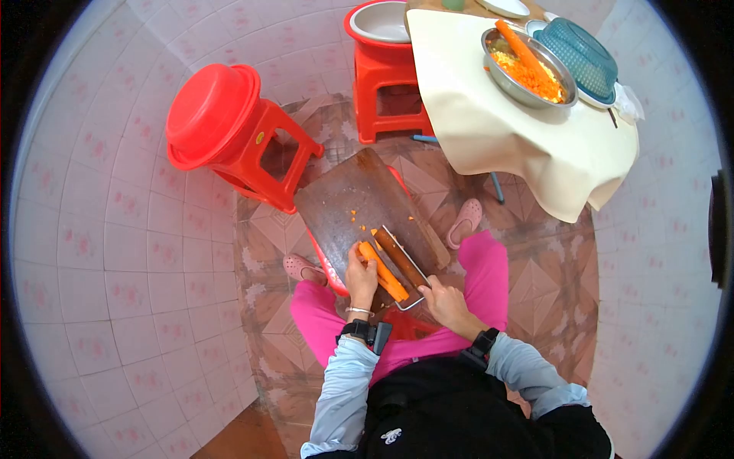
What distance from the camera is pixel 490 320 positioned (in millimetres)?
497

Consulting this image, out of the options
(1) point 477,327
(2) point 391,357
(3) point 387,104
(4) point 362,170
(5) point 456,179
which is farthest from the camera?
(3) point 387,104

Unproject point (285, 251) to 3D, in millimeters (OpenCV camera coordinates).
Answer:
(-402, 103, 1077)

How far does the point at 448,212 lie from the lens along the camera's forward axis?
3.492 feet

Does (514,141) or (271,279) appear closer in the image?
(514,141)

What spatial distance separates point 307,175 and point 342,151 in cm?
21.6

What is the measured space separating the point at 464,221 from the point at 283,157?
0.98m

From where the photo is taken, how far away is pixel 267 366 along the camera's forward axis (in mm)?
1038

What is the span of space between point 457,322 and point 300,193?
490 mm

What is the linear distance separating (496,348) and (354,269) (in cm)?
32.1

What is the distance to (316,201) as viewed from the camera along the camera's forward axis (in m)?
0.60

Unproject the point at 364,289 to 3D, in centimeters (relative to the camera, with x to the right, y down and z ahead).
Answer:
(-1.0, 11.6, 45.3)

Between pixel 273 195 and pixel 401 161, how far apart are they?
61.5 cm

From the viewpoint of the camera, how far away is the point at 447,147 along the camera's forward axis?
1.617ft

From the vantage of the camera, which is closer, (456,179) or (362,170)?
(362,170)

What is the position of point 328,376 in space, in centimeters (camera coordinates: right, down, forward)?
(-7.1, 25.4, 34.9)

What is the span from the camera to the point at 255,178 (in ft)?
2.53

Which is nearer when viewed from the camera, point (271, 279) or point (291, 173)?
point (291, 173)

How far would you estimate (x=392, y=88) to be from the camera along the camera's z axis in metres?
1.19

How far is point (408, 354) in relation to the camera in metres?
0.49

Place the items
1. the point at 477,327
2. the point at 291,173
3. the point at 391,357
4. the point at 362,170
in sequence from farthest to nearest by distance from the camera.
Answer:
the point at 291,173 > the point at 362,170 > the point at 391,357 > the point at 477,327

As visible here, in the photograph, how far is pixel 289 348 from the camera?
3.379 feet

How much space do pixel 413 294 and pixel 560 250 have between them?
1.05 meters
